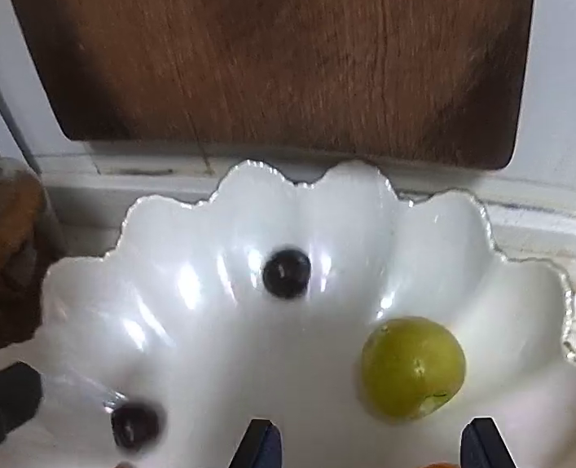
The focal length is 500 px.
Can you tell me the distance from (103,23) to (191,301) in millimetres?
162

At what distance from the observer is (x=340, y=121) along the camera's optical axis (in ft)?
0.744

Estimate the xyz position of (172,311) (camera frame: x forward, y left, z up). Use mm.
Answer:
(283, 67, -43)

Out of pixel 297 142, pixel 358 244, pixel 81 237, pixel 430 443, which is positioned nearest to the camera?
pixel 430 443

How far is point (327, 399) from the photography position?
9.57 inches

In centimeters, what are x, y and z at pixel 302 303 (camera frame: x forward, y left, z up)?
(28.2, -0.8, -3.9)

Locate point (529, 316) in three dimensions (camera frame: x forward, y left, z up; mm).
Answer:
(205, -108, -36)

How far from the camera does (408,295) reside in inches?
10.31

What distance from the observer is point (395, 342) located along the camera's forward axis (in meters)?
0.211

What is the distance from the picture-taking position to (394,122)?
0.706 feet

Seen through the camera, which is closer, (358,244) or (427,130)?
(427,130)

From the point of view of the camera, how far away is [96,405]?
25.1cm

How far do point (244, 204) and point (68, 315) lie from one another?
11.7 centimetres

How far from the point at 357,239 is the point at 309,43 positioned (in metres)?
0.114

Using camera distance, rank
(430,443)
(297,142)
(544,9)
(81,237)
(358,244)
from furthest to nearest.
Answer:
(81,237) → (358,244) → (297,142) → (430,443) → (544,9)

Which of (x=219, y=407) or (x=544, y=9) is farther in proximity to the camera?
(x=219, y=407)

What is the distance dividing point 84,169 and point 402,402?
29.7 centimetres

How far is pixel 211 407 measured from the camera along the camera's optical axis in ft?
0.830

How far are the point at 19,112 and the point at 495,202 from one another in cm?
35.1

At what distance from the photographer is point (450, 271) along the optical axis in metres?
0.246

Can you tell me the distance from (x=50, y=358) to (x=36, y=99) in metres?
0.200

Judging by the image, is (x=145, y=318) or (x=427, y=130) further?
(x=145, y=318)

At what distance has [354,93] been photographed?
21.3cm
